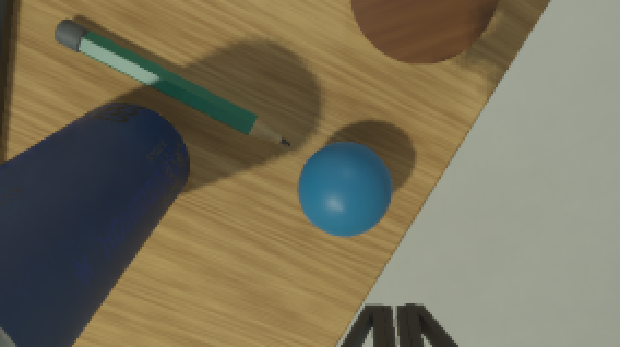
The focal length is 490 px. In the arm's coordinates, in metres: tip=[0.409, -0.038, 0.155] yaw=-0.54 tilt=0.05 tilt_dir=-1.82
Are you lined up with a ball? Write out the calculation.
Ball: pixel (346, 188)
Spot straight below the gripper: (375, 177)
Gap right in the picture ~ -0.012 m
Gap up in the picture ~ -0.001 m
Picture right, in the arm's axes = (cos(yaw), sin(yaw)) = (cos(-0.54), sin(-0.54)) = (0.858, -0.514)
Picture up, in the arm's axes = (-sin(yaw), cos(yaw)) = (0.514, 0.858)
Move = gap right * picture right + gap up * picture up = -0.012 * (0.858, -0.514) + (-0.001) * (0.514, 0.858) = (-0.011, 0.005) m
Goal = tip + move = (0.409, -0.038) + (-0.011, 0.005) = (0.398, -0.033) m
Length of the move = sqrt((-0.011)**2 + 0.005**2) = 0.012 m
Lined up (within 0.02 m)? 0.012 < 0.02, so yes
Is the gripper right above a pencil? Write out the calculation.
Pencil: pixel (162, 81)
Spot straight below the gripper: (375, 177)
Gap right in the picture ~ -0.089 m
Gap up in the picture ~ 0.035 m
Picture right, in the arm's axes = (cos(yaw), sin(yaw)) = (cos(-0.54), sin(-0.54)) = (0.858, -0.514)
Picture up, in the arm's axes = (-sin(yaw), cos(yaw)) = (0.514, 0.858)
Move = gap right * picture right + gap up * picture up = -0.089 * (0.858, -0.514) + 0.035 * (0.514, 0.858) = (-0.058, 0.076) m
Goal = tip + move = (0.409, -0.038) + (-0.058, 0.076) = (0.351, 0.038) m
Length of the move = sqrt((-0.058)**2 + 0.076**2) = 0.096 m
Lined up (within 0.02 m)? 0.096 >= 0.02, so no
